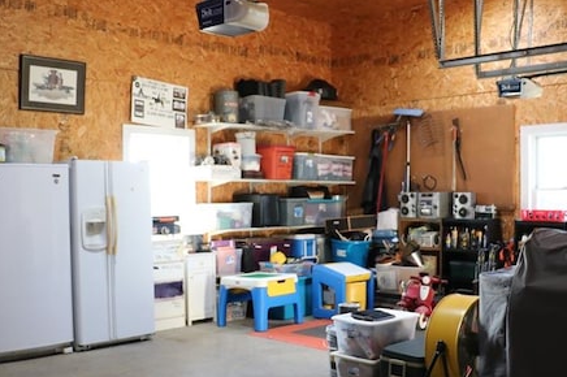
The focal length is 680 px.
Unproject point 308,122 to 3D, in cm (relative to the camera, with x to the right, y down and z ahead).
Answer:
(34, -88, 909)

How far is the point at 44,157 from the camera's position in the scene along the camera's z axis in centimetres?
665

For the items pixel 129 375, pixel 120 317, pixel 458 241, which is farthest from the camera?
pixel 458 241

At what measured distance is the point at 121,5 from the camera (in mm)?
7684

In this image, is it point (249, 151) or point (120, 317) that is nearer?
point (120, 317)

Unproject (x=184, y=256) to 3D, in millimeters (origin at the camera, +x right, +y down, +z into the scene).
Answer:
(-1135, 780, 7691)

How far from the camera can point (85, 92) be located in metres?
7.35

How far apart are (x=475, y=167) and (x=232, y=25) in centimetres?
490

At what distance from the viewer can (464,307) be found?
4665 millimetres

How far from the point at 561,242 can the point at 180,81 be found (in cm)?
529

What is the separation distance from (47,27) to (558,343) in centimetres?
573

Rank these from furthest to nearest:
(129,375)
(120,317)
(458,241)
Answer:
(458,241), (120,317), (129,375)

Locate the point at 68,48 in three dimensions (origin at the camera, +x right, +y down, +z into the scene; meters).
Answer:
(-2.27, -1.47, 7.21)

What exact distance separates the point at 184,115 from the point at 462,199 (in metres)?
3.59

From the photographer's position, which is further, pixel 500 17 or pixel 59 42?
pixel 500 17

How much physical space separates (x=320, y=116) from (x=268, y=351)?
387 centimetres

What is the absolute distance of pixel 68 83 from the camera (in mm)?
7208

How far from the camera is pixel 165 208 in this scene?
8.00 meters

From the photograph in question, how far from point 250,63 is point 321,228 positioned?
247cm

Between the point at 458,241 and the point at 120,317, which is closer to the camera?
the point at 120,317

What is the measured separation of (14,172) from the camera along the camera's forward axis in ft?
20.2

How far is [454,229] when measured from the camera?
847 cm

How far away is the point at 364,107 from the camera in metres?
9.88
